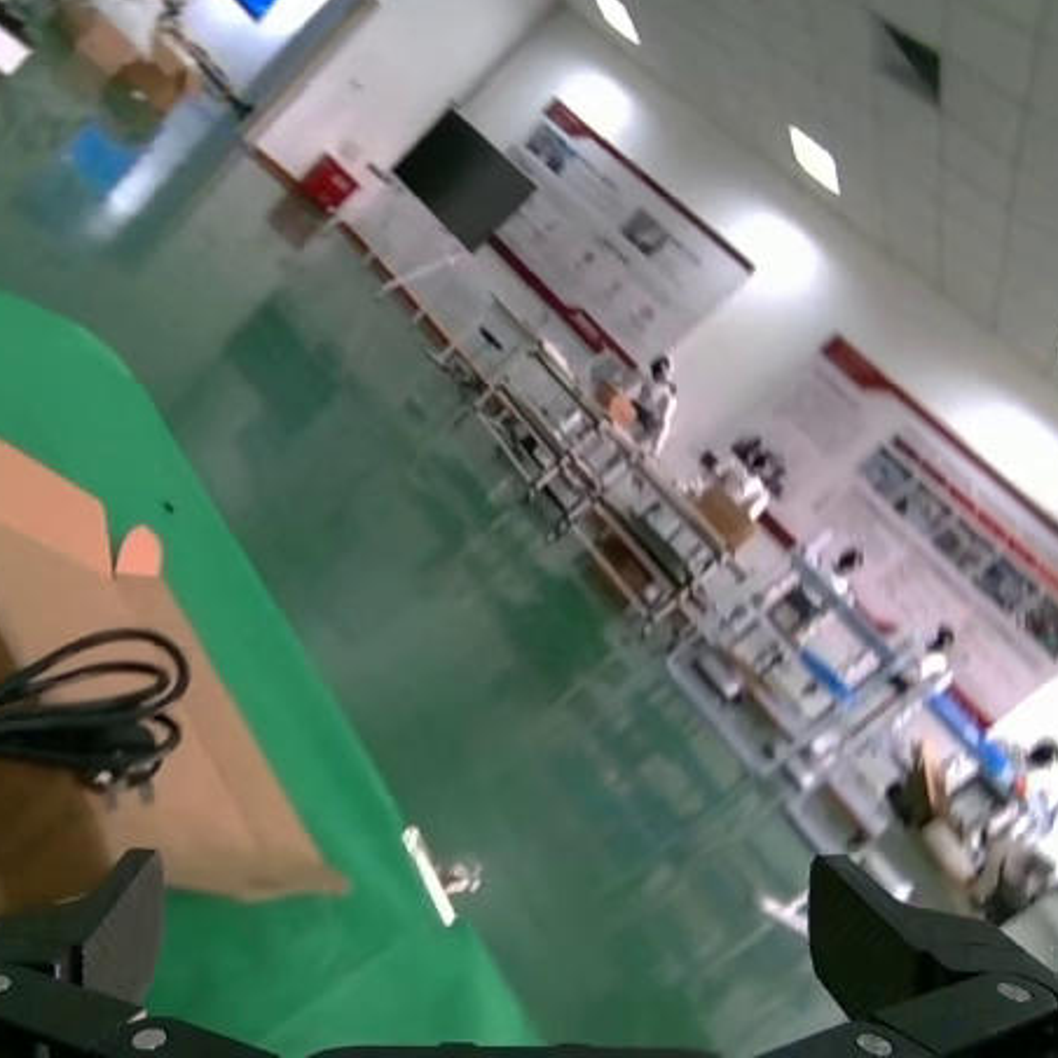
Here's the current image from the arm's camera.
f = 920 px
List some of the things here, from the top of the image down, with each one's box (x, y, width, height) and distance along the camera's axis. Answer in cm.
1. white wall poster: [492, 101, 262, 264], 615.9 cm
2. black display screen: [393, 112, 141, 138], 621.2 cm
3. red box: [300, 154, 60, 59], 633.7 cm
4. open cardboard box: [695, 485, 61, 70], 492.8 cm

